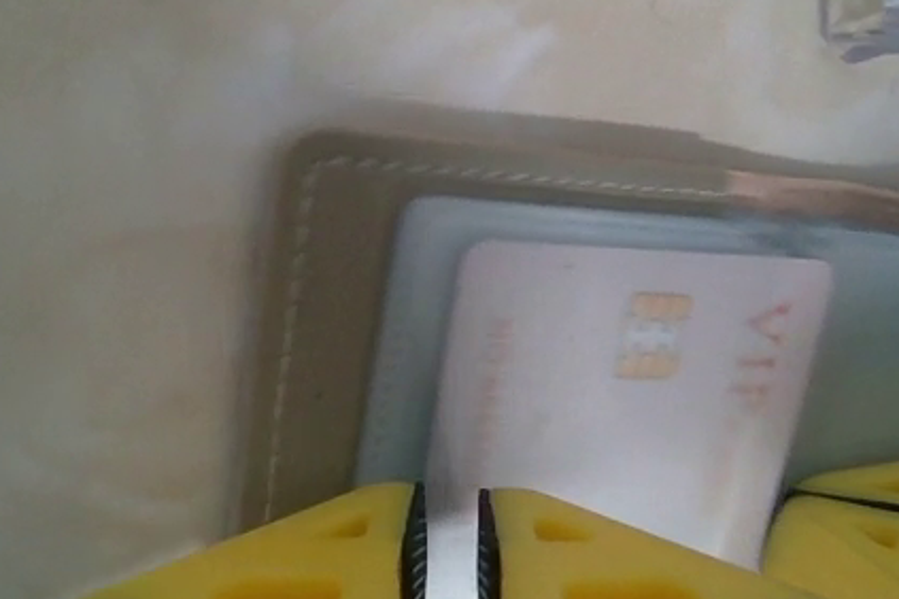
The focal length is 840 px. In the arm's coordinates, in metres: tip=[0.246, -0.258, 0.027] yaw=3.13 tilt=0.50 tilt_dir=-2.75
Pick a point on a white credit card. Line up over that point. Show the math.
White credit card: pixel (634, 398)
Spot straight below the gripper: (423, 489)
Error right in the picture ≈ 0.028 m
Error up in the picture ≈ 0.007 m
Picture right, in the arm's axes = (cos(yaw), sin(yaw)) = (cos(3.13), sin(3.13)) = (-1.000, 0.012)
Picture up, in the arm's axes = (-sin(yaw), cos(yaw)) = (-0.012, -1.000)
Move = error right × picture right + error up × picture up = 0.028 × (-1.000, 0.012) + 0.007 × (-0.012, -1.000) = (-0.028, -0.007) m
New position = tip + move = (0.246, -0.258) + (-0.028, -0.007) = (0.218, -0.265) m
Length of the move = √((-0.028)² + (-0.007)²) = 0.029 m
Already lined up (within 0.02 m)? 0.029 ≥ 0.02, so no
